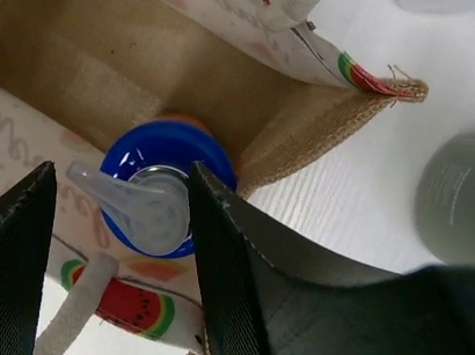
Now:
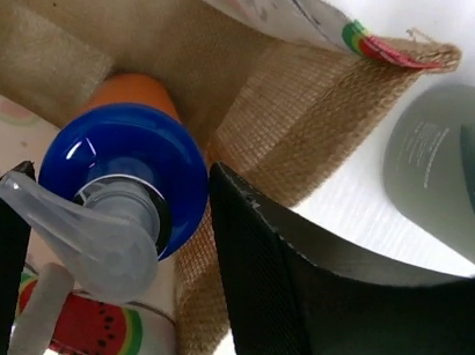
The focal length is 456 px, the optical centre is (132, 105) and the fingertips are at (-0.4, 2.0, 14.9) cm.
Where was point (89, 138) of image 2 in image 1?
[138, 147]
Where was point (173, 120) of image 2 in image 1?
[208, 136]
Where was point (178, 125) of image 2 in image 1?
[212, 140]
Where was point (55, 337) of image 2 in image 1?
[100, 307]
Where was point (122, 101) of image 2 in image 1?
[165, 120]
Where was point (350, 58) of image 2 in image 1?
[351, 91]
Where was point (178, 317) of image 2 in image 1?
[204, 305]
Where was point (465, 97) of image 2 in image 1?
out of view
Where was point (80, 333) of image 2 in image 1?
[122, 307]
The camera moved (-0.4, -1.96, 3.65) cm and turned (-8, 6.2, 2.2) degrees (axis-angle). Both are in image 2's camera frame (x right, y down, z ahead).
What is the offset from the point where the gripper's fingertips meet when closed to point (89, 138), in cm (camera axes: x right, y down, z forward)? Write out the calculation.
In image 1: (138, 147)
Lens distortion: small
Without the rotation = (138, 147) rotated by (8, -6.2, -2.2) degrees = (89, 84)
Shift in y = 84 − 138 = -54 px
Pixels from centre = 84 − 105 = -21 px
Depth = (focal length × move down − pixels from centre × move ahead) / shift = (456 × (-1.96) − (-21) × 3.65) / (-54) = (-893.76 − (-76.65)) / (-54) = -817.11 / (-54) = 15.1 cm
Right of the camera = (x − centre x) × depth / focal length = (89 − 132) × 15.1 / 456 = -1.4 cm
Down from the camera = (y − centre y) × depth / focal length = (138 − 105) × 15.1 / 456 = 1.1 cm
Offset = (right, down, depth) − fingertips = (-1.4, 1.1, 15.1) − (-0.4, 2.0, 14.9) = (-1.0, -0.9, 0.2) cm
Between the fingers? maybe
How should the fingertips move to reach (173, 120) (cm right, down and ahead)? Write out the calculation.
In image 1: (208, 136)
Lens distortion: small
Without the rotation = (208, 136) rotated by (8, -6.2, -2.2) degrees = (158, 70)
Shift in y = 70 − 120 = -50 px
Pixels from centre = 70 − 105 = -35 px
Depth = (focal length × move down − pixels from centre × move ahead) / shift = (456 × (-1.96) − (-35) × 3.65) / (-50) = (-893.76 − (-127.75)) / (-50) = -766.01 / (-50) = 15.3 cm
Right of the camera = (x − centre x) × depth / focal length = (173 − 132) × 15.3 / 456 = 1.4 cm
Down from the camera = (y − centre y) × depth / focal length = (120 − 105) × 15.3 / 456 = 0.5 cm
Offset = (right, down, depth) − fingertips = (1.4, 0.5, 15.3) − (-0.4, 2.0, 14.9) = (1.8, -1.5, 0.4) cm
Between the fingers? maybe
